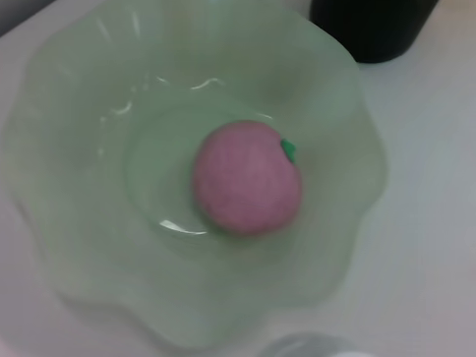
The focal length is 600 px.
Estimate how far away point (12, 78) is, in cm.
41.7
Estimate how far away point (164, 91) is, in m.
0.41
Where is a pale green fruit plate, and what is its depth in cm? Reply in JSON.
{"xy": [168, 62], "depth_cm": 40.7}
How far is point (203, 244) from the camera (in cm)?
36.9
